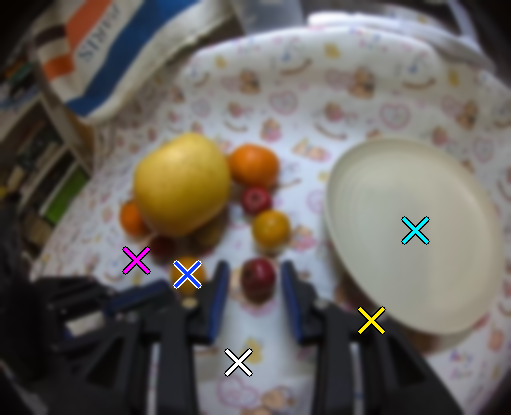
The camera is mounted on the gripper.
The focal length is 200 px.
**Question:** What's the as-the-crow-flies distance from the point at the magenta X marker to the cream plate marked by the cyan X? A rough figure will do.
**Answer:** 27 cm

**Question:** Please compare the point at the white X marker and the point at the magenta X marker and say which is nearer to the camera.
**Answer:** the point at the white X marker

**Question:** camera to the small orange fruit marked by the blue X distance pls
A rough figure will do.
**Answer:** 13 cm

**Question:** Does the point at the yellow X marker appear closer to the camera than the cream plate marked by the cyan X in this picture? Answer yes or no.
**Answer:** yes

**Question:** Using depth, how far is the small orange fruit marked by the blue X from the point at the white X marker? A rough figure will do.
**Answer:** 7 cm

